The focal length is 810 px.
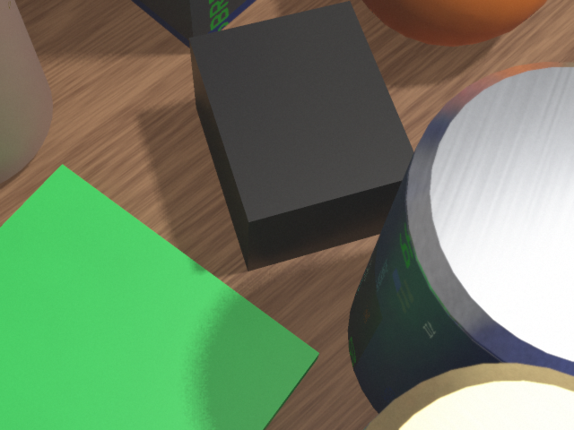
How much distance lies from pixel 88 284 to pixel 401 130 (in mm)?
109

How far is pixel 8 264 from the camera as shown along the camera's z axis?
25.9cm

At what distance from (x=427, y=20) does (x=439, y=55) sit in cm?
4.0

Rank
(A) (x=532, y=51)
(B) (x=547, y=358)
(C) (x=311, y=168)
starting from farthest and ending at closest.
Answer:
(A) (x=532, y=51)
(C) (x=311, y=168)
(B) (x=547, y=358)

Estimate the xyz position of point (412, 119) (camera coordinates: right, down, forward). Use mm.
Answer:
(46, -35, 297)

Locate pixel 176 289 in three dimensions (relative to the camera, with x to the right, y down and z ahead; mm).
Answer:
(-35, 24, 258)

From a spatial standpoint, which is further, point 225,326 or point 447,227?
point 225,326

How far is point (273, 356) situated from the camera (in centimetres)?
25.2

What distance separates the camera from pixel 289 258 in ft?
0.892

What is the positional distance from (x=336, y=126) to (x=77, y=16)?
12.3cm

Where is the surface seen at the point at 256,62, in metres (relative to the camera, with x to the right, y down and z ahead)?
(-0.009, -0.048, 0.253)

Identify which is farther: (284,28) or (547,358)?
(284,28)

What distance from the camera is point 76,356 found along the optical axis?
0.815ft

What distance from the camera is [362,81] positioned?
252 mm

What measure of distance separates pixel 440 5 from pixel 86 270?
0.467 feet

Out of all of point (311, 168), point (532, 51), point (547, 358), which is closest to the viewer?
point (547, 358)

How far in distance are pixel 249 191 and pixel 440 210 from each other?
8.5cm

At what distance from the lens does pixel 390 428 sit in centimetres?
13.4

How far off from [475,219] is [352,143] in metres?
0.087

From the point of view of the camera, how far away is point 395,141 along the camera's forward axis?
0.802 feet

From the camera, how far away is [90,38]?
0.998 feet

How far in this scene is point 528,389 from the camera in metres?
0.136

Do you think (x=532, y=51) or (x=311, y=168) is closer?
(x=311, y=168)
